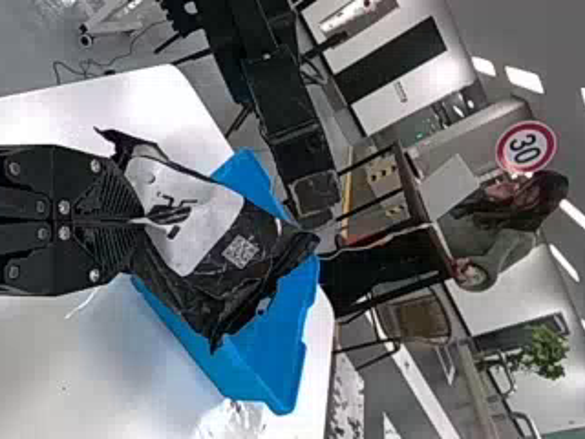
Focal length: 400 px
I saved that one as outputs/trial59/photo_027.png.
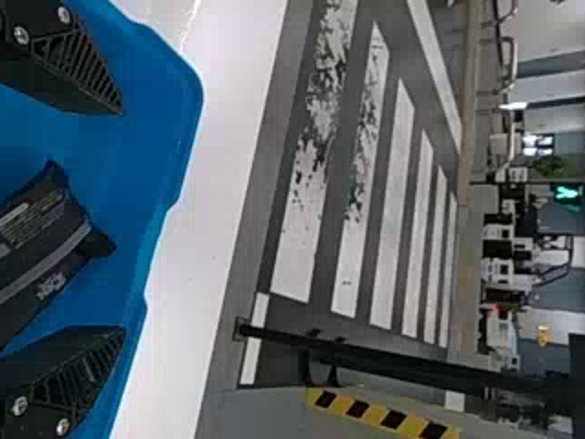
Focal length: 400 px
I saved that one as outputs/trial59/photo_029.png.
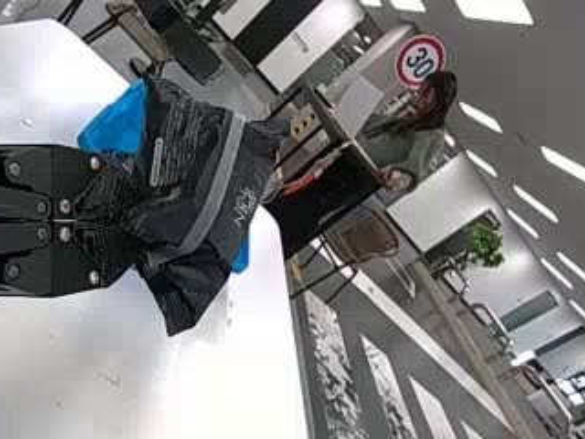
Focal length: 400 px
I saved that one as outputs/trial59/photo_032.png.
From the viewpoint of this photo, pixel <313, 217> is 6.9 feet away.
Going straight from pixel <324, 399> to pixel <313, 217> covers 3.2 feet.
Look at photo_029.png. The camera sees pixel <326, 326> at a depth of 8.1 feet.
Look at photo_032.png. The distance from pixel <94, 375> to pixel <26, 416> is 0.2 feet.
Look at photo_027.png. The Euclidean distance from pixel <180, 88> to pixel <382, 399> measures 9.9 feet.
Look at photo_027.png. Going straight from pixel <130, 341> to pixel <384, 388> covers 10.6 feet.
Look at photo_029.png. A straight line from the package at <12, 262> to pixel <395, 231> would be 11.6 feet long.
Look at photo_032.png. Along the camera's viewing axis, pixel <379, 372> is 9.8 feet out.
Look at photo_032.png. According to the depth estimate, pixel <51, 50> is 1.9 feet from the camera.
